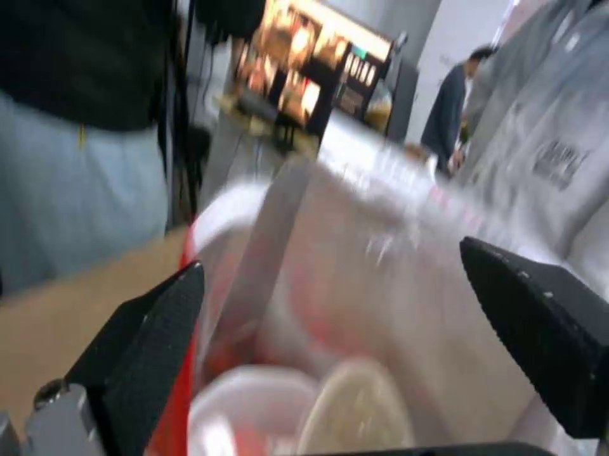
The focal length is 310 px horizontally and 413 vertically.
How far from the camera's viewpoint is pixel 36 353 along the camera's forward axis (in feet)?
1.152

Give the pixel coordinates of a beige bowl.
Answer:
(361, 406)

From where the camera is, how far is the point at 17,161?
0.513 meters

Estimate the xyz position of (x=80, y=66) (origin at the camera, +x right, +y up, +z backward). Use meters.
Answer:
(-0.382, 0.212, -0.517)

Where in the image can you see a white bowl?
(254, 406)

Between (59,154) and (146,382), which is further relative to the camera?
(59,154)

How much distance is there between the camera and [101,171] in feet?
1.938

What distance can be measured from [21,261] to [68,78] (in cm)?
26.1

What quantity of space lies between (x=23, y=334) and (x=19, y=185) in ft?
0.879

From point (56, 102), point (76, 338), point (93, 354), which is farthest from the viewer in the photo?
point (56, 102)

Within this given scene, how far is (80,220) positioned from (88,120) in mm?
139

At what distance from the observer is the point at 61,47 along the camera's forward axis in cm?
49.7

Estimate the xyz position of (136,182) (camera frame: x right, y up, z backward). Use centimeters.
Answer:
(-35.0, 8.0, -63.7)

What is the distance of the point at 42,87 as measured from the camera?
502mm

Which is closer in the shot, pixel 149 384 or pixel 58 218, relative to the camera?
pixel 149 384

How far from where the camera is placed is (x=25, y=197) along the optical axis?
0.526 metres

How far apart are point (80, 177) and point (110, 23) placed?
21.6 cm

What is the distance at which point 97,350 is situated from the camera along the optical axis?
0.075m

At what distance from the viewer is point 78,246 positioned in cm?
58.2
